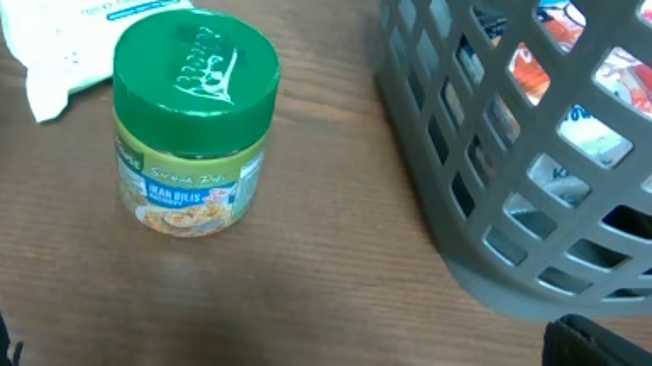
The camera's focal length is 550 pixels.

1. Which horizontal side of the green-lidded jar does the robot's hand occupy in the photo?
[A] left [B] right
[B]
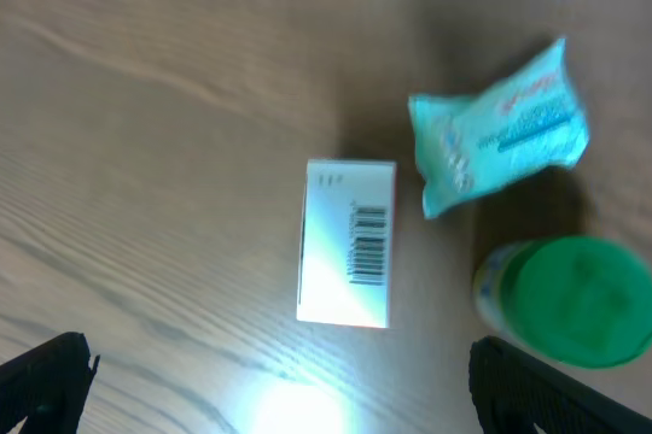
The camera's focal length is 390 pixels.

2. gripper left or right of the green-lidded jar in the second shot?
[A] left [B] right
[A]
